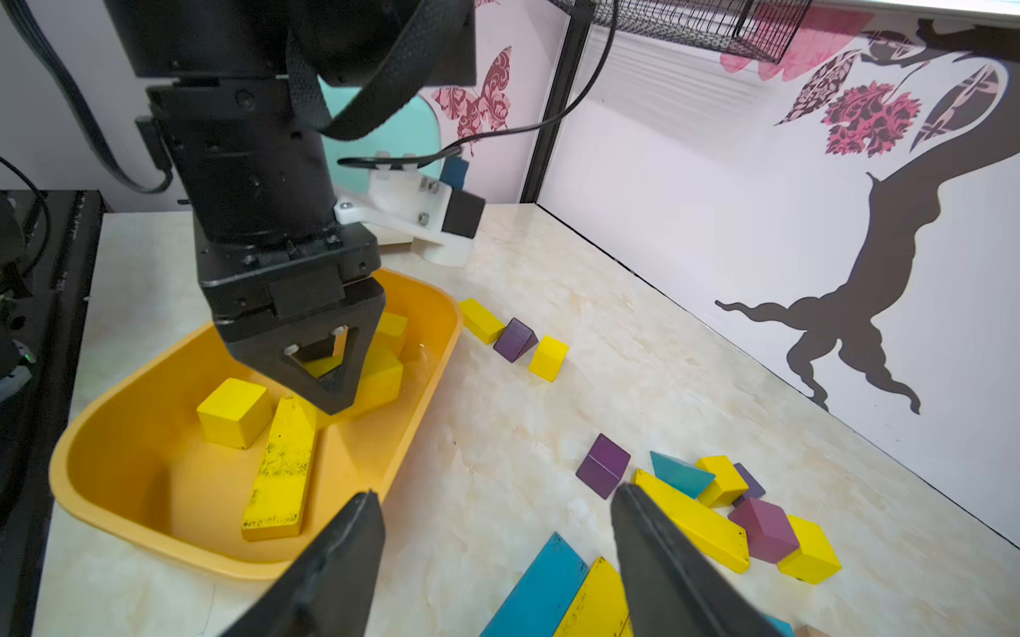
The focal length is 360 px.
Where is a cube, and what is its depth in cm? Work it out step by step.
Location: (759, 516)
Edge pixels: (747, 539), (786, 516)
Apparent size = sqrt((786 - 747)^2 + (539 - 516)^2) = 45 px
True size ≈ 3.7 cm
Depth = focal length * true size / apparent size = 360 * 3.7 / 45 = 29.6 cm
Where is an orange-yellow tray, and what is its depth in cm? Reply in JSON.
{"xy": [139, 479], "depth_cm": 21.3}
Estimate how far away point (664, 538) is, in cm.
7.4
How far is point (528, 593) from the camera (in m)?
0.22
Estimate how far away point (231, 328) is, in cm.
13.8
